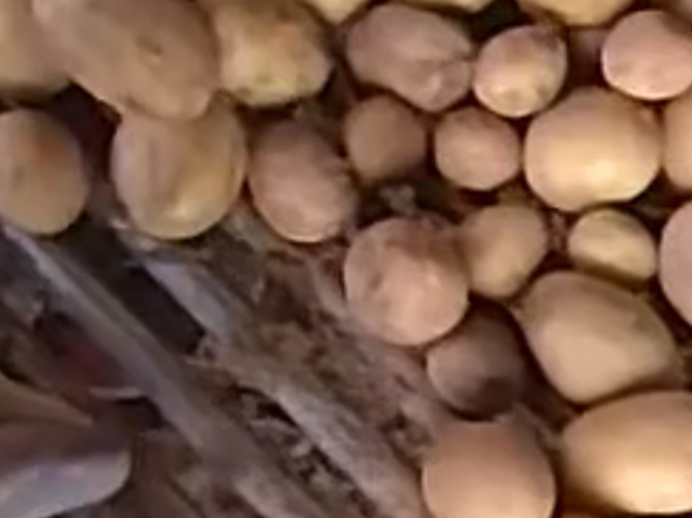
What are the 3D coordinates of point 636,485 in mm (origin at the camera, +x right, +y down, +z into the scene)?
(94, 73, 600)

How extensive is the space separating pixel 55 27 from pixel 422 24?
134 millimetres

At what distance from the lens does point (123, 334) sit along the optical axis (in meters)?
0.658

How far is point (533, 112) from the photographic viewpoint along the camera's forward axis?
64.9 centimetres

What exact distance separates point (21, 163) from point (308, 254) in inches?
4.26

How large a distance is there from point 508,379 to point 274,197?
10.4 cm

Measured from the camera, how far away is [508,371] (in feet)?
2.071

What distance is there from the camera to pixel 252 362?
0.646m

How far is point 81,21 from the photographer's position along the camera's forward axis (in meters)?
0.620

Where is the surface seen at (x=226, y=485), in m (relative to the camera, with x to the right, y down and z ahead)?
(-0.041, 0.077, 0.623)

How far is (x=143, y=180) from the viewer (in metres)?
0.647

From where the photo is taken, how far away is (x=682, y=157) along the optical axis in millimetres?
653

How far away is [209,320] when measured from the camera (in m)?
0.664

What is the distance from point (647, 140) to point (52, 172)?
0.212 meters

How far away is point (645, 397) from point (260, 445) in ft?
0.441

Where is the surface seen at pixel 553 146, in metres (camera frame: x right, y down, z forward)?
(0.073, -0.040, 0.645)

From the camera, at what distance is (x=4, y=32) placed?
65.3cm
